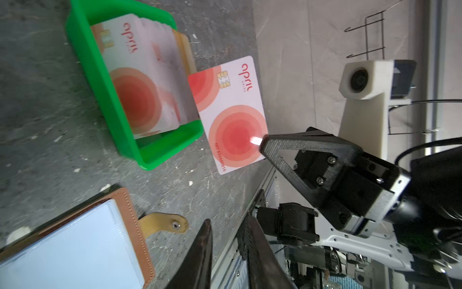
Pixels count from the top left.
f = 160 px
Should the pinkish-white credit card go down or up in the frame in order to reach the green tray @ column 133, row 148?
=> down
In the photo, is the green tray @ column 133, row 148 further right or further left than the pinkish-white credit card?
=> left
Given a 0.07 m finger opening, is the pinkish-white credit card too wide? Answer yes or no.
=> no
